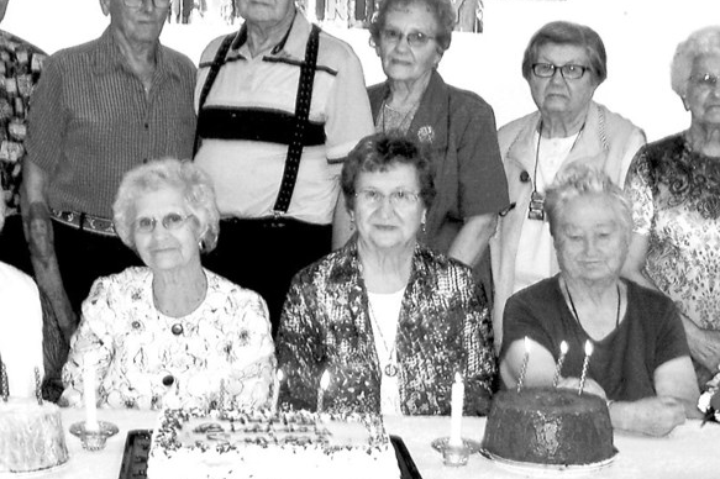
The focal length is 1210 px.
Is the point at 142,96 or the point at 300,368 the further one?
the point at 142,96

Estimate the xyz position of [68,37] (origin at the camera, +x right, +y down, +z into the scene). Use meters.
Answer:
(-1.03, -0.72, 4.24)

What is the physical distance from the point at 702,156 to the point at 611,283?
33.1 inches

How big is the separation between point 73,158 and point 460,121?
1.19 m

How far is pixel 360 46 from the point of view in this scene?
4.37m

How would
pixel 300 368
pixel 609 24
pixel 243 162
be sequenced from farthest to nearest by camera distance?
pixel 609 24
pixel 243 162
pixel 300 368

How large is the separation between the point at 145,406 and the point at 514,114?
2068mm

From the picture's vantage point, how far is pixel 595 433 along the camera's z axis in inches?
88.4

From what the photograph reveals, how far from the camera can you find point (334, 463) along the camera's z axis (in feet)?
6.89

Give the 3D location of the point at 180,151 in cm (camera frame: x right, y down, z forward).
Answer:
(-55, -27, 371)

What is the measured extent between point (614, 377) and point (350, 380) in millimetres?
618

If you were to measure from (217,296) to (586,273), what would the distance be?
34.9 inches

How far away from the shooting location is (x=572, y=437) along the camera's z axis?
87.2 inches

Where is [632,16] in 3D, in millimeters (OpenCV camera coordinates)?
(967, -792, 4372)

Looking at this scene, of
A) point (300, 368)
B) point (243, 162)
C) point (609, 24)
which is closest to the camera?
point (300, 368)

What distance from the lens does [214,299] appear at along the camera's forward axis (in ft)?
9.59

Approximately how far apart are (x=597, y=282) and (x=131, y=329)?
112cm

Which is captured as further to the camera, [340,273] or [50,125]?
[50,125]

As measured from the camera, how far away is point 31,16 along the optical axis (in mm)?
4214

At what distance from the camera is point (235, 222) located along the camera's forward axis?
360 centimetres

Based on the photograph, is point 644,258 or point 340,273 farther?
point 644,258

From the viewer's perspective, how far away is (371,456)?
6.97ft

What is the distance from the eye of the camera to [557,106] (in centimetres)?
387
